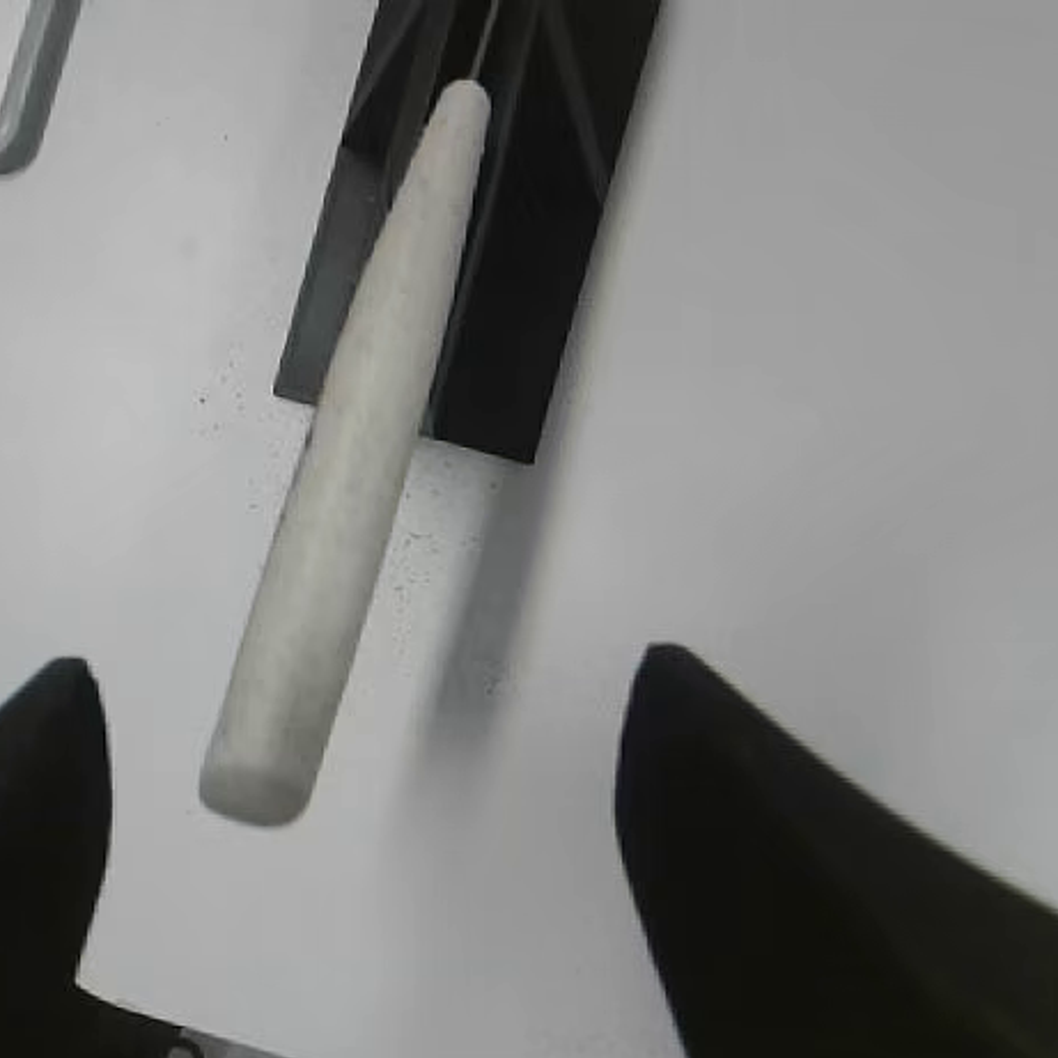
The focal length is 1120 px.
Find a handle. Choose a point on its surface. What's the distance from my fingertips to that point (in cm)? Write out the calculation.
Where the fingertips would meet: at (367, 744), depth: about 12.1 cm
Handle: at (290, 675), depth: about 17.0 cm
Forward = object depth - fingertip depth = 17.0 - 12.1 = 4.9 cm
Right of the fingertips: about -1.2 cm
Down from the fingertips: about 0.0 cm
Straight-line distance = sqrt(forward^2 + right^2 + down^2) = sqrt(4.9^2 + (-1.2)^2 + 0.0^2) = 5.0 cm
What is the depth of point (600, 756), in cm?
31.5
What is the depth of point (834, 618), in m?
0.309
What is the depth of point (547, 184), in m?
0.302
